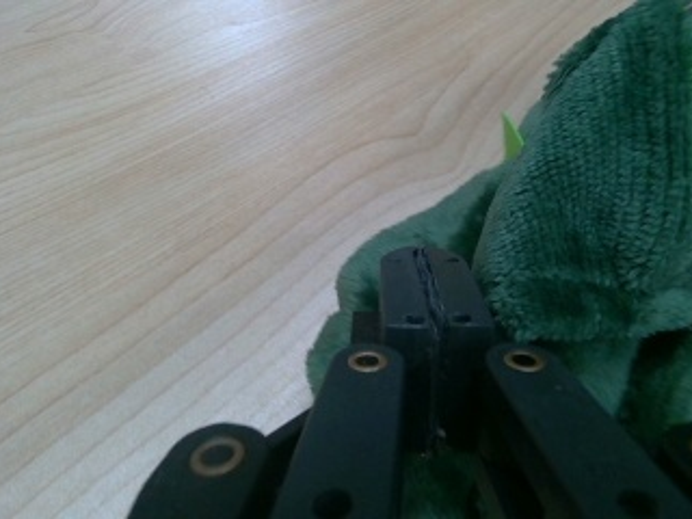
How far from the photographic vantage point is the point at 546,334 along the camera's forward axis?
8.5 cm

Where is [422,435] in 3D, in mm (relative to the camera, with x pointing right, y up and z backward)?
(13, -30, -80)

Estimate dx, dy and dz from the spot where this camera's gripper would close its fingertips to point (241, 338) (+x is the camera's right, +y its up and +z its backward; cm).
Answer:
(-5.1, -2.0, -5.1)

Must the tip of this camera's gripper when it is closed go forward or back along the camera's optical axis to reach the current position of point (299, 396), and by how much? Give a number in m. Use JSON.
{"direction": "forward", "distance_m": 0.043}

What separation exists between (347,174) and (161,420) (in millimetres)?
116

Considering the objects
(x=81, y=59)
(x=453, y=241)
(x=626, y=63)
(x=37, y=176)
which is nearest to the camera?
(x=626, y=63)

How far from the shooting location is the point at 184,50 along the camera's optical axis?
8.89 inches

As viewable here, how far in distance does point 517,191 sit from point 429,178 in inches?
4.56

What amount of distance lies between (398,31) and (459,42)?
0.107 ft

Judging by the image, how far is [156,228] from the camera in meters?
0.181

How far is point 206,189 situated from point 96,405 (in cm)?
8.7

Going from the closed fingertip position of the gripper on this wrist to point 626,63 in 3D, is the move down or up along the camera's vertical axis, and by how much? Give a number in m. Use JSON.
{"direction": "up", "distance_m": 0.041}

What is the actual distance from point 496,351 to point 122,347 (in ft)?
0.430

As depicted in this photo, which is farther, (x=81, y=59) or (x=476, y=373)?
(x=81, y=59)

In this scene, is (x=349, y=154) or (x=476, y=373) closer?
(x=476, y=373)

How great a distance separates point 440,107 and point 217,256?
0.413 ft

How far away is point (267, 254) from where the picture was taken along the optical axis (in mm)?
179

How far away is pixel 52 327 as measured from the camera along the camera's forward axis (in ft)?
0.527

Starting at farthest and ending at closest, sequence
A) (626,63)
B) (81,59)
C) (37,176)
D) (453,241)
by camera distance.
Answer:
(81,59), (37,176), (453,241), (626,63)

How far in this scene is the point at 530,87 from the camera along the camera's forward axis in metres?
0.234

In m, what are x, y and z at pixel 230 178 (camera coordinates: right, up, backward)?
(-0.047, 0.033, -0.194)

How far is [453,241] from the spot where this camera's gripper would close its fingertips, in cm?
2.1

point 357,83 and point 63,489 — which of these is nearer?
point 63,489

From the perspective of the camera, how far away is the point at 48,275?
169 millimetres

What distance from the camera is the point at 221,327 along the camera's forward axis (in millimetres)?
165

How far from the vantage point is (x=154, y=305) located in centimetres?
16.7

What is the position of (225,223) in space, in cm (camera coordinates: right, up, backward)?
(-4.6, 1.4, -18.4)
